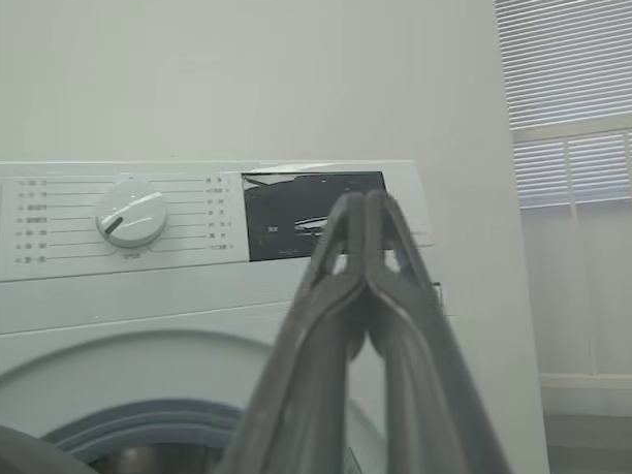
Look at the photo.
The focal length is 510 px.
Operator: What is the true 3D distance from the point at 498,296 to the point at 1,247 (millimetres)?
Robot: roughly 1110 millimetres
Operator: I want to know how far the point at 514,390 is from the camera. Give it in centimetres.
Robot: roughly 129.3 centimetres
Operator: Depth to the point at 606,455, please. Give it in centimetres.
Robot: roughly 156.6 centimetres
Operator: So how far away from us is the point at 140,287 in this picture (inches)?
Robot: roughly 17.9 inches
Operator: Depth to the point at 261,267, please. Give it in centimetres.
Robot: roughly 48.7 centimetres
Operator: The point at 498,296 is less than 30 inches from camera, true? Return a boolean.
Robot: false
